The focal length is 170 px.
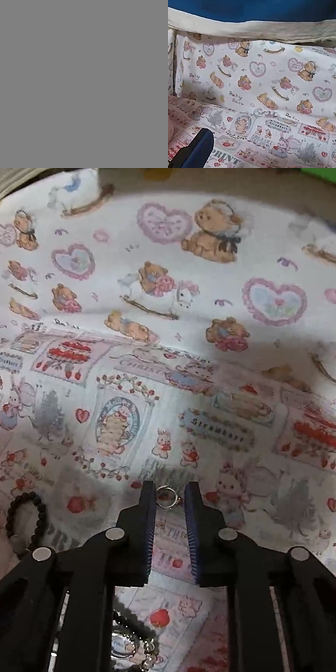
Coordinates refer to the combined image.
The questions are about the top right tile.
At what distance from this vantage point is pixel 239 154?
0.23 m

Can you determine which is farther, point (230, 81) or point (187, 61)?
point (187, 61)

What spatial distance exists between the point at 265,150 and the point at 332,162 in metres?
0.11

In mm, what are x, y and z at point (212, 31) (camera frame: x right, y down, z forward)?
(-87, -109, 328)

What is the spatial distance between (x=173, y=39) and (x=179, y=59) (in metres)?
0.06

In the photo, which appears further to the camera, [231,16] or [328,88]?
[231,16]

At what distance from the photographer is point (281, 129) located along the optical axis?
267mm

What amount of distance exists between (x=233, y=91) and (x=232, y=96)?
1.3 cm

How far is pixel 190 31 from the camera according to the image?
1.144 feet

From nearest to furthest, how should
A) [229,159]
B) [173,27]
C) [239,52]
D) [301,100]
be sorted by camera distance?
1. [229,159]
2. [301,100]
3. [239,52]
4. [173,27]

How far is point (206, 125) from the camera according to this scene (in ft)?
0.96

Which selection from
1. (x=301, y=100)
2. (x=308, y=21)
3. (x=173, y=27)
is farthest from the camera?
(x=173, y=27)

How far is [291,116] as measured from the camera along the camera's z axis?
32.8 cm

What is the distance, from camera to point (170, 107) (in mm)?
319

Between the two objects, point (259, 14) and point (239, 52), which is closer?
point (259, 14)

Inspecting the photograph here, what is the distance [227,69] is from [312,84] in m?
0.18

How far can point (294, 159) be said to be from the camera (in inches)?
9.02

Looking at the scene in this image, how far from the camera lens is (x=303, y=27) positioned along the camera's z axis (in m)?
0.27

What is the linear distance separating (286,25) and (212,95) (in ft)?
0.79

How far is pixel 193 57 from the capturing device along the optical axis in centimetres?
38.5

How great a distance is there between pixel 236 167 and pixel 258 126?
0.301 feet

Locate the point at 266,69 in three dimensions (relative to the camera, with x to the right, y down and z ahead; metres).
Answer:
(0.027, -0.028, 0.313)

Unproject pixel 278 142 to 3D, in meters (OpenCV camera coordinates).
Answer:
(0.042, 0.096, 0.257)
